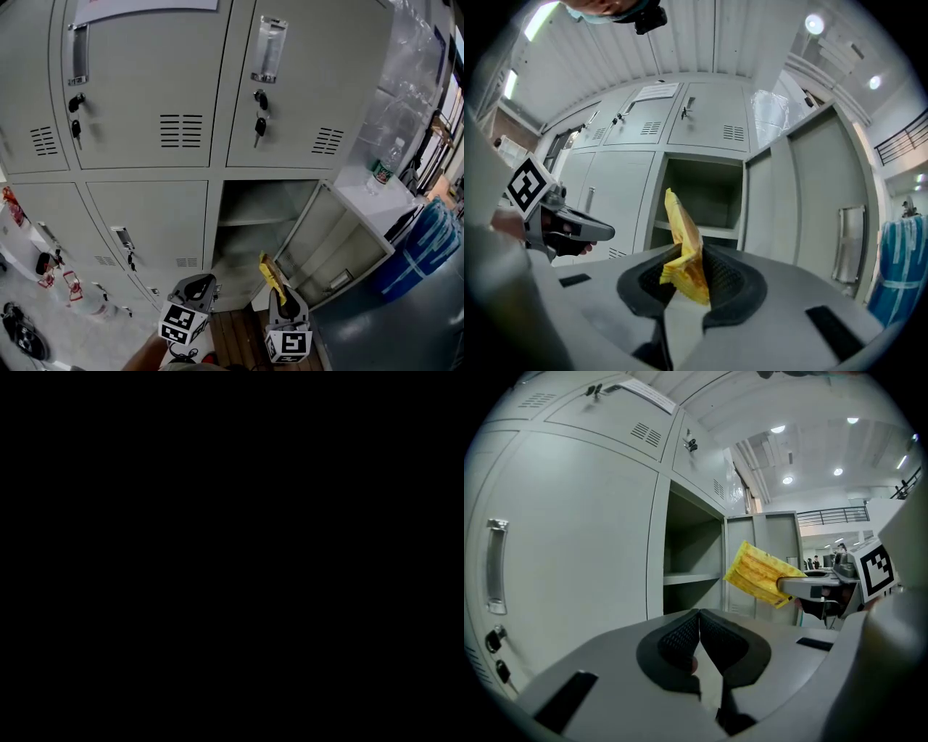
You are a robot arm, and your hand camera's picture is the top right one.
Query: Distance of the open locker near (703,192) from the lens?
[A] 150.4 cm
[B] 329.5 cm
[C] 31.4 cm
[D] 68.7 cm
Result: [D] 68.7 cm
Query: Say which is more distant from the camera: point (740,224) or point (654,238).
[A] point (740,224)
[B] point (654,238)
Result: [B] point (654,238)
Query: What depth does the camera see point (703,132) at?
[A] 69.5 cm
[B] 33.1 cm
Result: [B] 33.1 cm
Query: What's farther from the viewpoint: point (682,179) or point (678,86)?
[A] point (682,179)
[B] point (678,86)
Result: [A] point (682,179)
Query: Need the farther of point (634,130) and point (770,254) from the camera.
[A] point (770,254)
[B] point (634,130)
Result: [B] point (634,130)
